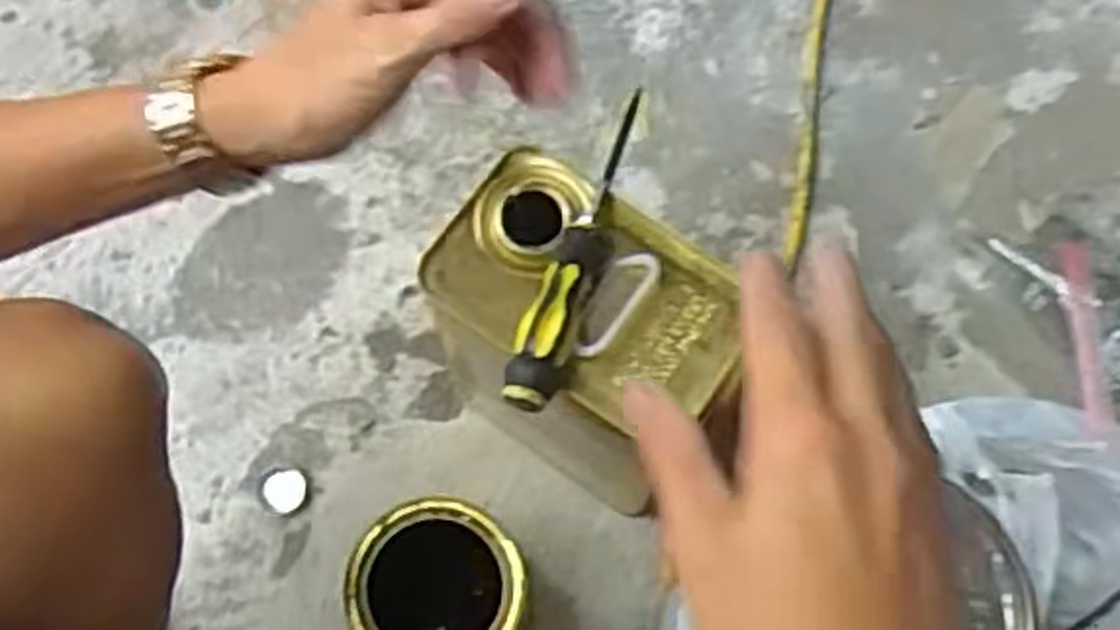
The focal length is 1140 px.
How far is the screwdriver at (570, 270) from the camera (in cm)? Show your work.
Edge pixels: (639, 87), (519, 410)
True size across the view ≈ 18.0 cm
Apparent size = √((639 − 519)² + (410 − 87)²) = 345 px
Depth = focal length × true size ÷ apparent size = 1140 × 18.0 ÷ 345 = 59.5 cm
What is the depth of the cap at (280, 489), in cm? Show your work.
Edge pixels: (258, 491), (309, 491)
True size across the view ≈ 3.6 cm
Apparent size = 309 − 258 = 51 px
Depth = focal length × true size ÷ apparent size = 1140 × 3.6 ÷ 51 = 80.5 cm
